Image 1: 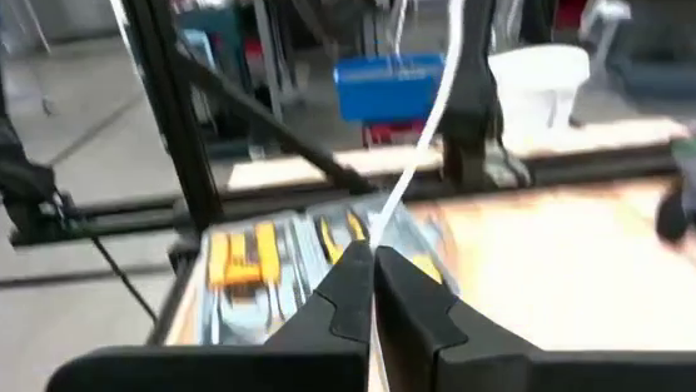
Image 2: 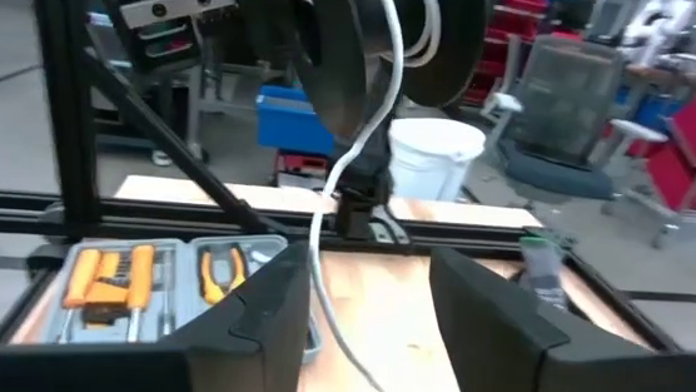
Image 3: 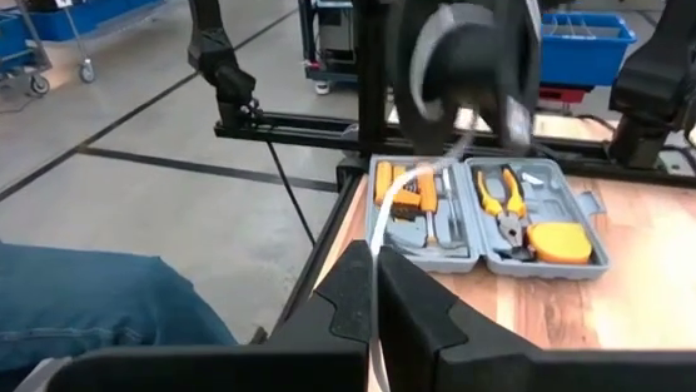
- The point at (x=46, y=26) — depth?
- 2.79 m
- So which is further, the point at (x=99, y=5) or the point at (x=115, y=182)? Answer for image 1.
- the point at (x=99, y=5)
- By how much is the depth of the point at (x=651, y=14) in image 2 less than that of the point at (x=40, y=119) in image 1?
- 0.80 m
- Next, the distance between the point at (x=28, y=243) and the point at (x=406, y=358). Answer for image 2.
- 1.68 m
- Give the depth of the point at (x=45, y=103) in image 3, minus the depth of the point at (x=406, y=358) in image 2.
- 2.24 m
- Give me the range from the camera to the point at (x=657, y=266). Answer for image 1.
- 0.42 m
